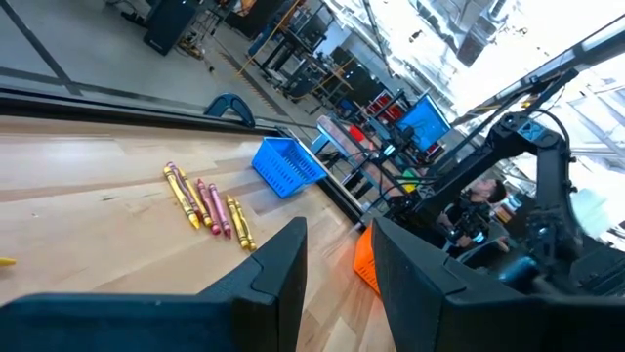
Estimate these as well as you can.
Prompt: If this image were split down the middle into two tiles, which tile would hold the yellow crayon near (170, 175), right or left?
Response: left

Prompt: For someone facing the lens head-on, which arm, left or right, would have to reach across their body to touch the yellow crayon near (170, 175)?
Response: left

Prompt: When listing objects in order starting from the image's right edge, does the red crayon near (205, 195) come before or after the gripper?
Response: after

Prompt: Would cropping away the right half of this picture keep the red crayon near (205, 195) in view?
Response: yes

